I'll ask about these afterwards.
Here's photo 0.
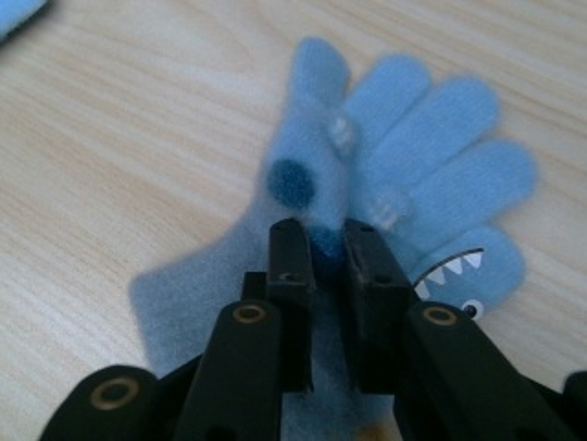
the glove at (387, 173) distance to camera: 0.097 metres
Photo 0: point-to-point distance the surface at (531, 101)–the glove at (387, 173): 0.064 metres
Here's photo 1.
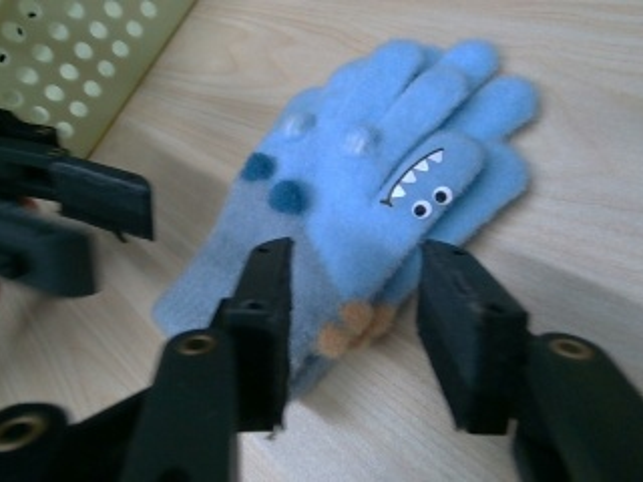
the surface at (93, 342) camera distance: 0.211 metres
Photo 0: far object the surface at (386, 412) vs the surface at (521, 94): the surface at (521, 94)
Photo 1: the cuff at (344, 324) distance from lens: 0.129 metres
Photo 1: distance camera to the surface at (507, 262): 0.129 metres
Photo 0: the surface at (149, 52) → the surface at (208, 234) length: 0.069 metres
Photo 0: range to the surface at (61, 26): 0.140 metres
